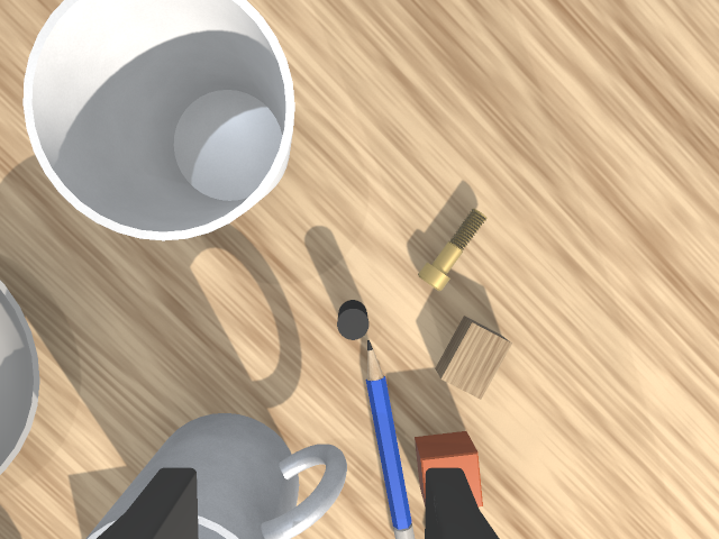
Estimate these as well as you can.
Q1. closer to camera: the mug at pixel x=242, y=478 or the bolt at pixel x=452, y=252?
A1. The mug is the nearer one.

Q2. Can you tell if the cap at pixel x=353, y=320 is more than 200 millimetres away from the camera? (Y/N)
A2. Y

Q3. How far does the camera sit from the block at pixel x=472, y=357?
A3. About 292 millimetres from the camera.

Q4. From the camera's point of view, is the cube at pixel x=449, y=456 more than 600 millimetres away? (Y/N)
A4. N

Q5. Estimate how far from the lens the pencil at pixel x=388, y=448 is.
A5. About 307 millimetres from the camera.

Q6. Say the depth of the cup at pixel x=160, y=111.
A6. Close to 273 millimetres.

